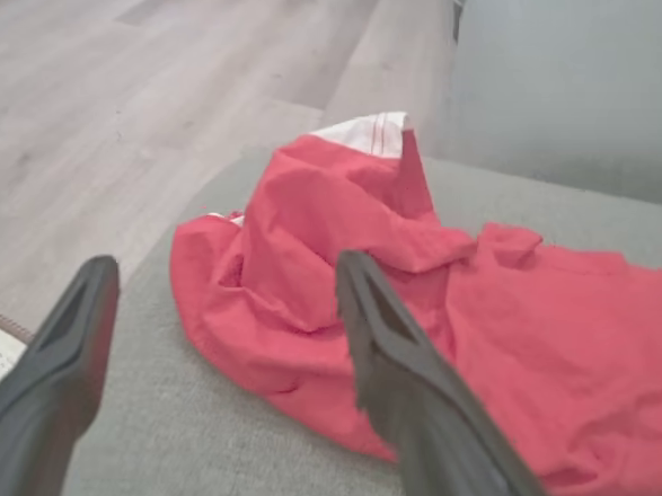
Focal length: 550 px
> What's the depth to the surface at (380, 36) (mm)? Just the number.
1714
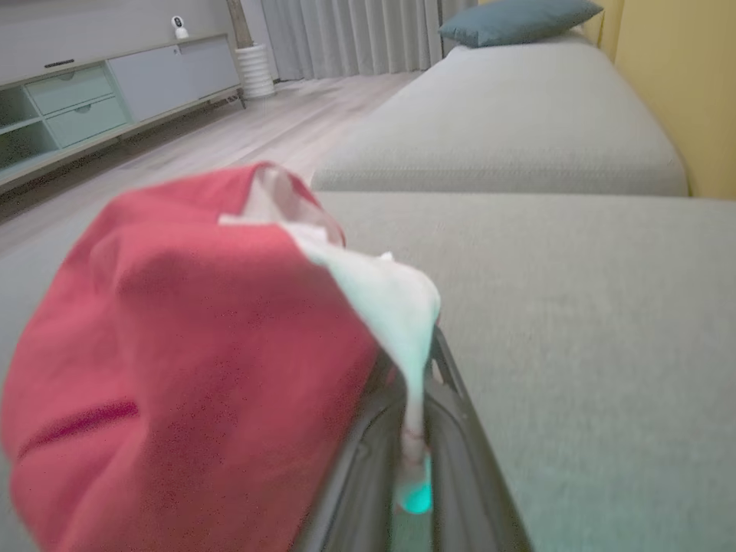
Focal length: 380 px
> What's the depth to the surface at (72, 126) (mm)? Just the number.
2019
